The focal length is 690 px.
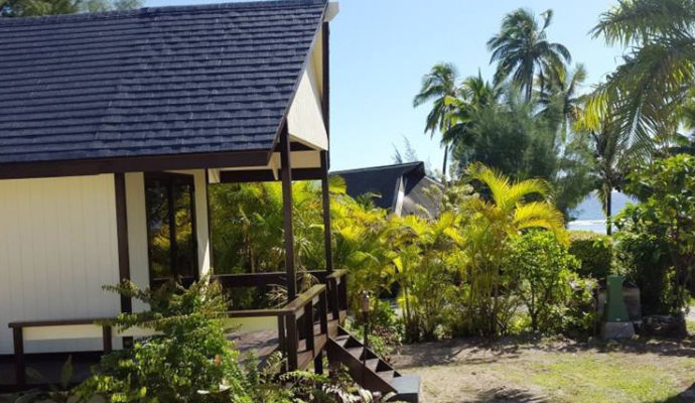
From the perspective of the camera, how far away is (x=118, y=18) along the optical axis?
930 centimetres

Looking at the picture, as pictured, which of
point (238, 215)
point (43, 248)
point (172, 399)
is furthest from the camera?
point (238, 215)

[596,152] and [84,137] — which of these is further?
[596,152]

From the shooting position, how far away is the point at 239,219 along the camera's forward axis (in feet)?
43.9

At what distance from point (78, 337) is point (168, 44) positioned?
3616mm

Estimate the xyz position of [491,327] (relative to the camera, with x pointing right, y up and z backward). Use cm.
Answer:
(294, -259, -1423)

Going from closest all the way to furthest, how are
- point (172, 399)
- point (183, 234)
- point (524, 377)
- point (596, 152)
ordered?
point (172, 399), point (183, 234), point (524, 377), point (596, 152)

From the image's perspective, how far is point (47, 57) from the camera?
8.52 metres

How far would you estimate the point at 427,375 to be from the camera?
11.7 metres

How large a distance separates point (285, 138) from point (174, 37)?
241cm

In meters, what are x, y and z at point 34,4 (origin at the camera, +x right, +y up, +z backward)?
(-9.01, 5.67, -19.98)

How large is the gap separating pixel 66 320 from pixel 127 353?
982 mm

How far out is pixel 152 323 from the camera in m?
6.05

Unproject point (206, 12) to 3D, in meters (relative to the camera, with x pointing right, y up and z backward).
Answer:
(-1.87, 2.51, -9.22)

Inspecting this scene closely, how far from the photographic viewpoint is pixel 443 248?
14.0 m

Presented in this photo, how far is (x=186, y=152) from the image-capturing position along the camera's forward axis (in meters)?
6.51

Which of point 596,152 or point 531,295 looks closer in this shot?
point 531,295

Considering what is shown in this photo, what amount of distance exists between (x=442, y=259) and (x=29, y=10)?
1411 cm

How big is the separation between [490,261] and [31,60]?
9116 mm

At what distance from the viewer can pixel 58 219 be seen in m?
7.42

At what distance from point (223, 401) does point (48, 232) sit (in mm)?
2987

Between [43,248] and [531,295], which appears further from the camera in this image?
[531,295]

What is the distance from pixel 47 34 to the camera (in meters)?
9.15
